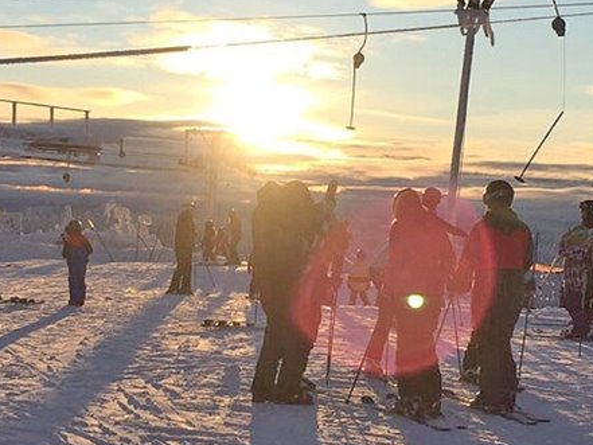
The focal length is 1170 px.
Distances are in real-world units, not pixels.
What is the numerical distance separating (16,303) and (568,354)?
9.06 metres

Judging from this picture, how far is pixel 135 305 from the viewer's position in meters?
19.6

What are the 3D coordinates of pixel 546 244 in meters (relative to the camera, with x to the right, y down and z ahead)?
(8.79, 0.76, 40.71)

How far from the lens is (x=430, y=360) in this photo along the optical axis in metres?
8.86

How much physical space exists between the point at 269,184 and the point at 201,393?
1.96 meters

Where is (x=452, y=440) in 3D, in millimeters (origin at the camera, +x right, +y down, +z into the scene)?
(1096, 1530, 8146)

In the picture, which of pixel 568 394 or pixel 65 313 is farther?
pixel 65 313

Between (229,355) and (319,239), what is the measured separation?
3.75 metres

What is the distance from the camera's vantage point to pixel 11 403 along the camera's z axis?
29.8ft

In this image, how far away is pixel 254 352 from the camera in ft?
42.8

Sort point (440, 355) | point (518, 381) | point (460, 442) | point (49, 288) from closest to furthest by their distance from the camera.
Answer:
point (460, 442) → point (518, 381) → point (440, 355) → point (49, 288)

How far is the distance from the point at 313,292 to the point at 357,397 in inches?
50.9

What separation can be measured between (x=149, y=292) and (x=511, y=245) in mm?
15099

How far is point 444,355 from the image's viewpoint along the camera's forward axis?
44.6 ft

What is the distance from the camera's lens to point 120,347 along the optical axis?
43.4ft

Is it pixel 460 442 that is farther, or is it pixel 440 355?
pixel 440 355

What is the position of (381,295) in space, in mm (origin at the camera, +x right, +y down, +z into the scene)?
(663, 567, 9082)

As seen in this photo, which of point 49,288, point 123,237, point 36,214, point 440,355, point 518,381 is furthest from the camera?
point 36,214

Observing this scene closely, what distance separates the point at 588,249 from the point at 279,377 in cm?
625

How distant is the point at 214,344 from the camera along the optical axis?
13776 millimetres

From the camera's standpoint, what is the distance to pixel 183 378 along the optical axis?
35.5ft

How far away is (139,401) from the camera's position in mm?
9454
